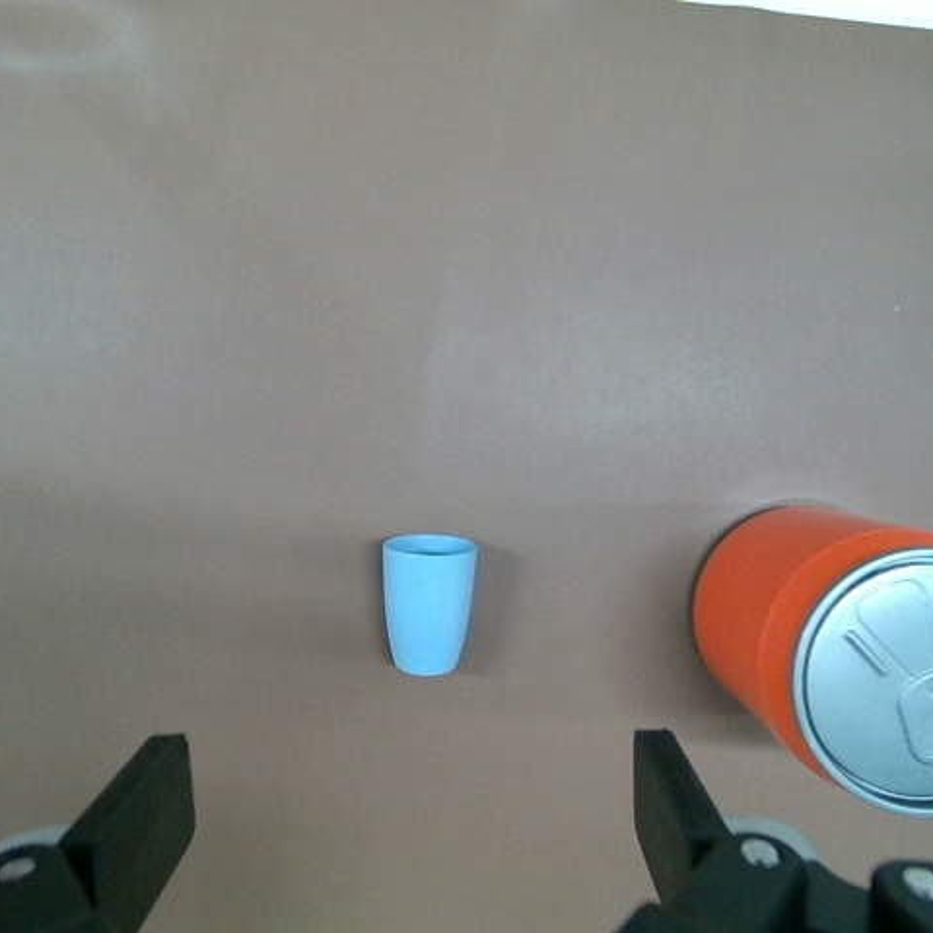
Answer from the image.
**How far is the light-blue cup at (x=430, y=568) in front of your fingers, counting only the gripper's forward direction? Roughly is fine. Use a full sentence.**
Along the gripper's pointing direction, the light-blue cup at (x=430, y=568) lies ahead of the fingertips by 43 centimeters.

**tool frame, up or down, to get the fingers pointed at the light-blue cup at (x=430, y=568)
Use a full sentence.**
In the gripper's own frame, pointing straight at the light-blue cup at (x=430, y=568) requires the gripper to move down.

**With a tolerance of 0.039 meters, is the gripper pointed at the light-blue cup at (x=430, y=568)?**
No

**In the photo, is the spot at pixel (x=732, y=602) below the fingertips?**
No.

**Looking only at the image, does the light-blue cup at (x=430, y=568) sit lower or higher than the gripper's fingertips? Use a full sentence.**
In the image, the light-blue cup at (x=430, y=568) appears higher than the gripper's fingertips.

